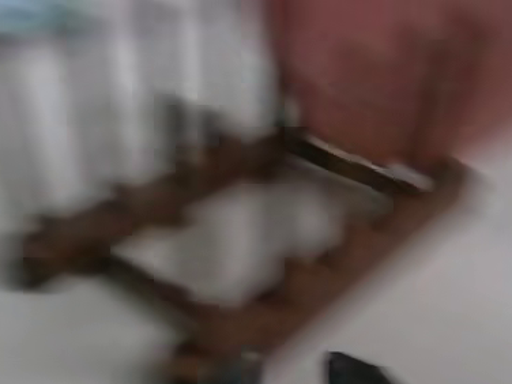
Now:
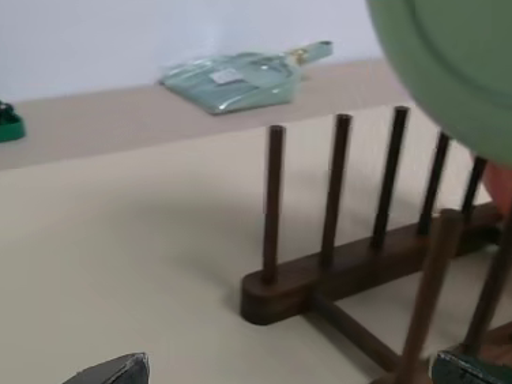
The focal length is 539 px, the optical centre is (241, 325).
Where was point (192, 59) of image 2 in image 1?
out of view
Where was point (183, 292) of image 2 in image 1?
out of view
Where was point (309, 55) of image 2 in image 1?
out of view
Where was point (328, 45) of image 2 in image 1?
out of view
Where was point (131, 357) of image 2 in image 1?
on the gripper
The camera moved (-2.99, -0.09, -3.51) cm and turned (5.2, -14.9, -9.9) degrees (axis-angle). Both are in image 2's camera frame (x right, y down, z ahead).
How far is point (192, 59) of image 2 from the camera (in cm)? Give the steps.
Same point in image 1: out of view, so can't triangulate
Estimated depth ≈ 63.8 cm
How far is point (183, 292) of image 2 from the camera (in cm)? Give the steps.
Same point in image 1: out of view, so can't triangulate
Estimated depth ≈ 28.3 cm
